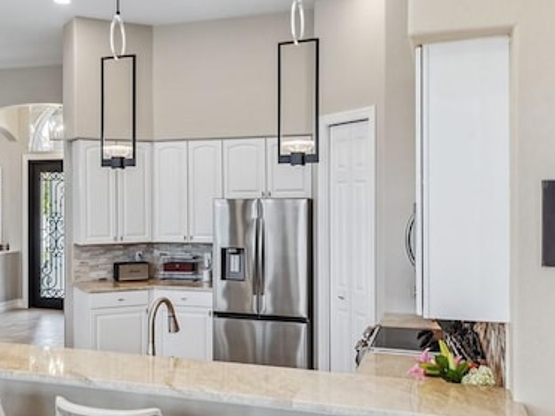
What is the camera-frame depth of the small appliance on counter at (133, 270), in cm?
615.6
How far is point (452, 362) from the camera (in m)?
2.264
